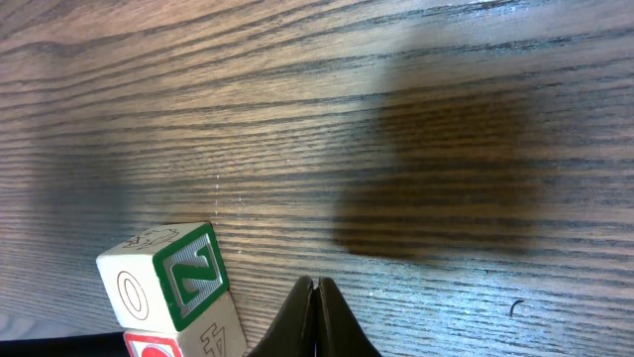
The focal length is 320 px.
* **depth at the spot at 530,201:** 8.5 cm
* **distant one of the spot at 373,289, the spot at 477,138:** The spot at 373,289
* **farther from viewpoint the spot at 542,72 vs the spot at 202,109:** The spot at 202,109
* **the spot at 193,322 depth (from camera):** 11.6 cm
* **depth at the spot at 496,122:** 8.4 cm
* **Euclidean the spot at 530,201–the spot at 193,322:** 11.6 cm
